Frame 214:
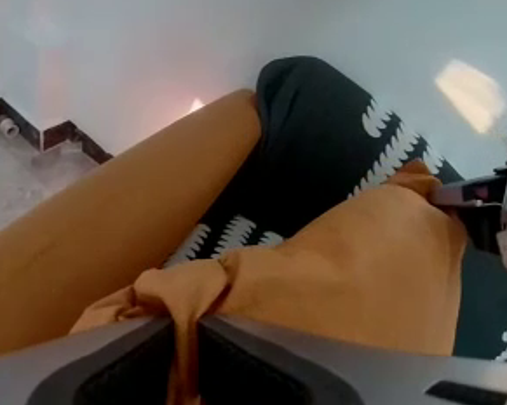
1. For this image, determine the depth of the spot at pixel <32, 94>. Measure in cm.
60.2 cm
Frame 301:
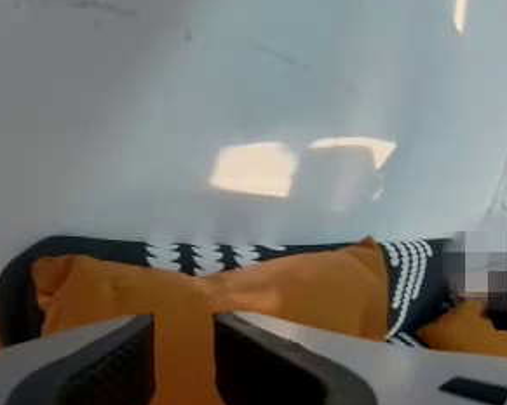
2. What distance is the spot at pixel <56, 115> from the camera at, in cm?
22.0 cm
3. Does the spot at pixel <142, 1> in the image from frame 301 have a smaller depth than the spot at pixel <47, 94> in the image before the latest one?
yes
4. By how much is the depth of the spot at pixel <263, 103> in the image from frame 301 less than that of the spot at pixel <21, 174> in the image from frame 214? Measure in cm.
28.1 cm
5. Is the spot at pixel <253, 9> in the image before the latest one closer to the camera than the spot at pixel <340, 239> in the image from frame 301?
yes
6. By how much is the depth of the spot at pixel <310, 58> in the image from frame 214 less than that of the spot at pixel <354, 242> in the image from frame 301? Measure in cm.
16.3 cm
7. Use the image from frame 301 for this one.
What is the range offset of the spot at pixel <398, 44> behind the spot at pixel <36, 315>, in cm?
23.2 cm
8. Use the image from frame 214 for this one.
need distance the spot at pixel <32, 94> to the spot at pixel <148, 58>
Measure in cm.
45.3 cm
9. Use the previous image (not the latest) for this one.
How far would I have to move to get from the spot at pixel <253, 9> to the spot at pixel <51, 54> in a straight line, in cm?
59.1 cm
